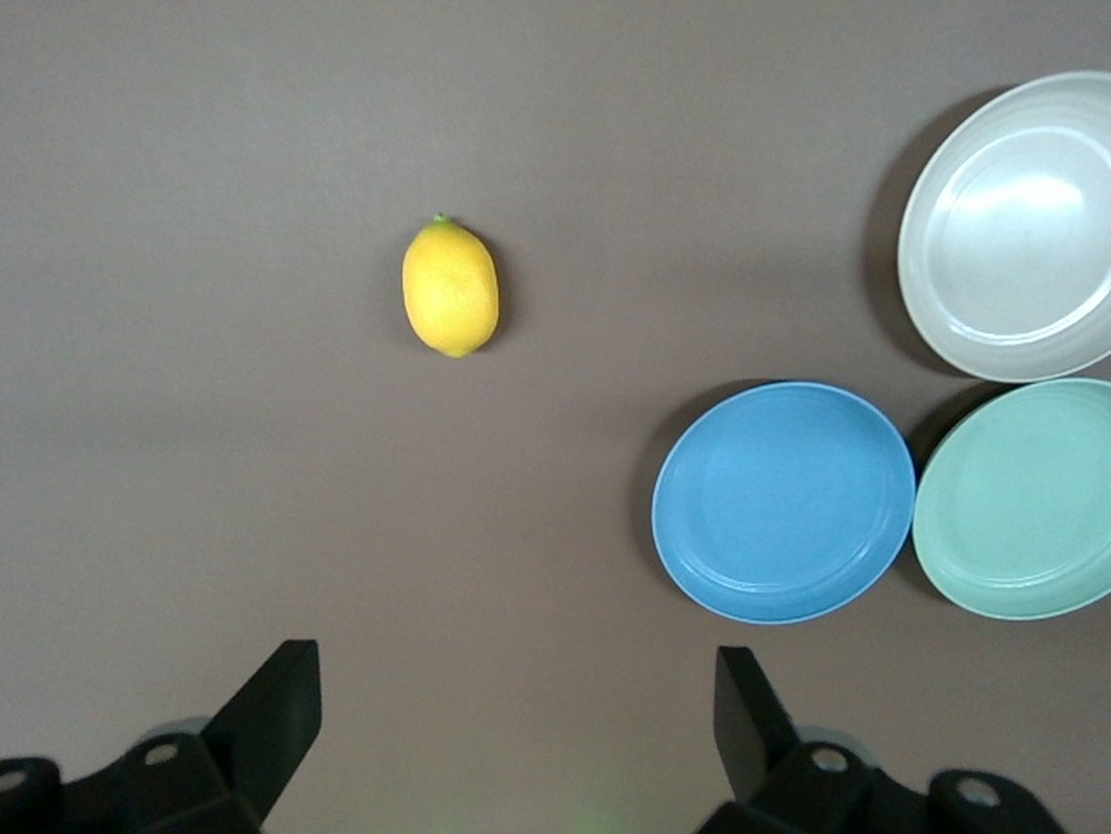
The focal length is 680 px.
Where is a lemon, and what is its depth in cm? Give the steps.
Location: (448, 278)
Edges: (450, 219), (450, 355)
Apparent size = 355 - 219 = 136 px
Physical size ~ 8.9 cm
Distance from the camera = focal length * physical size / apparent size = 680 * 8.9 / 136 = 44.5 cm
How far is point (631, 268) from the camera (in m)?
0.48
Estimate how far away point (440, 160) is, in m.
0.46
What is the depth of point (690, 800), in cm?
61.7
